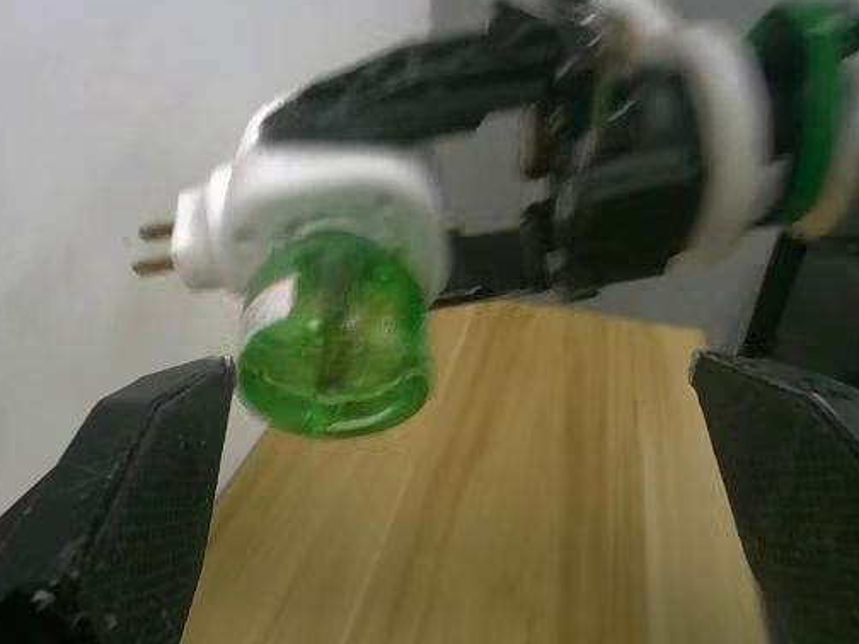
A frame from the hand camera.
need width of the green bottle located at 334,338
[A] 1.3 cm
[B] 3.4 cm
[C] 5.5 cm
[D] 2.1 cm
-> B
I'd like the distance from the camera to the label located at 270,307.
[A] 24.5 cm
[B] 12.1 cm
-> B
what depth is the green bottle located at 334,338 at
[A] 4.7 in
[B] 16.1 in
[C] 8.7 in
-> A
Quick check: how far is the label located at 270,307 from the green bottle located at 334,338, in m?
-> 0.013 m
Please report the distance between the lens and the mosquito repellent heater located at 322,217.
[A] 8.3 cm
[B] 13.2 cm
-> B
